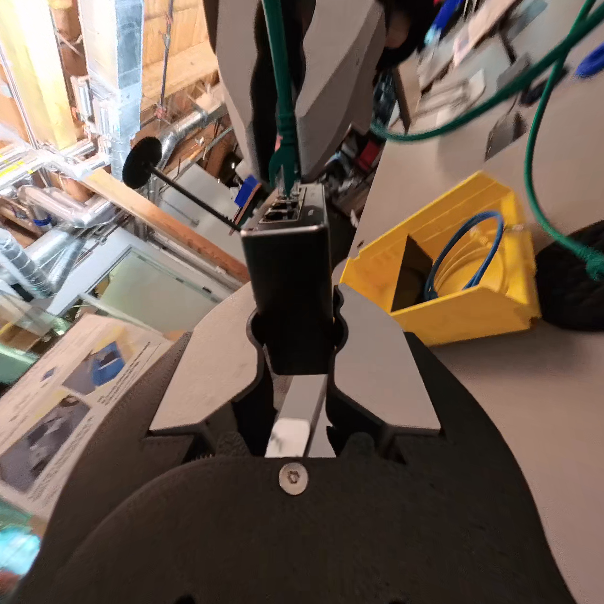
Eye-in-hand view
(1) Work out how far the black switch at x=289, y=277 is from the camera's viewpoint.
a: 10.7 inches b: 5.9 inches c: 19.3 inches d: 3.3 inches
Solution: d
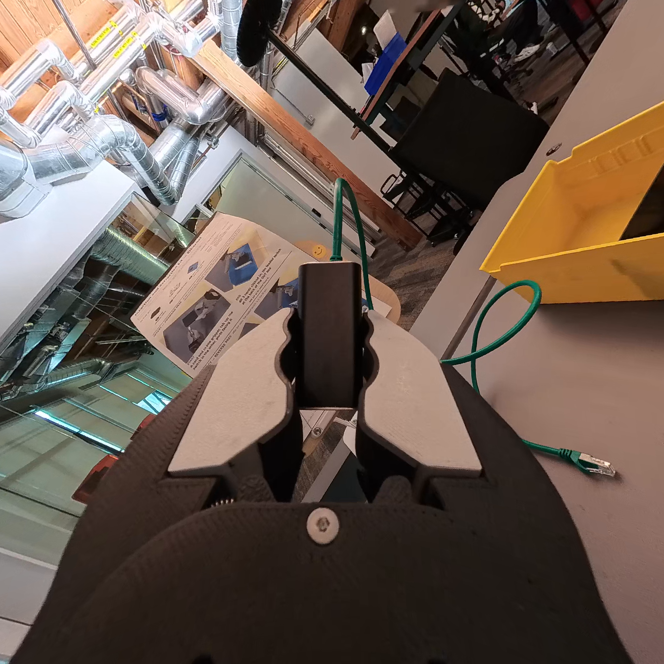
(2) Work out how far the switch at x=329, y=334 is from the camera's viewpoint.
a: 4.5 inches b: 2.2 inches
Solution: a
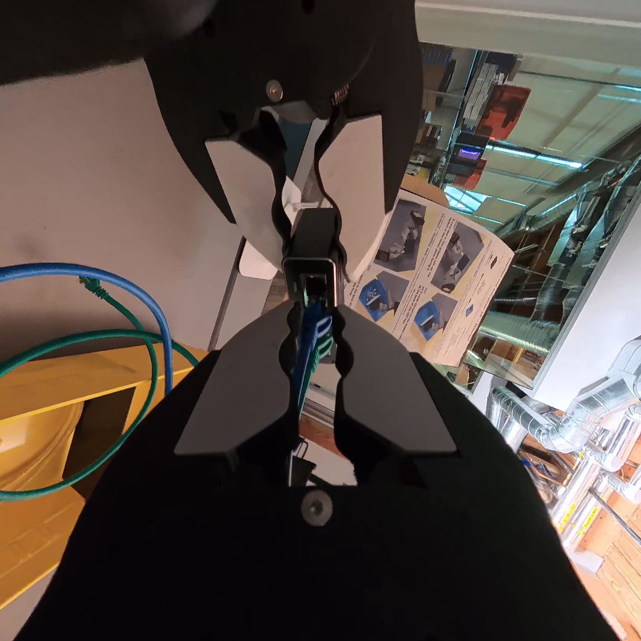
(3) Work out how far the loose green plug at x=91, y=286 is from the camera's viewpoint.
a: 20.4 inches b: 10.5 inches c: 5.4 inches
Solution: b
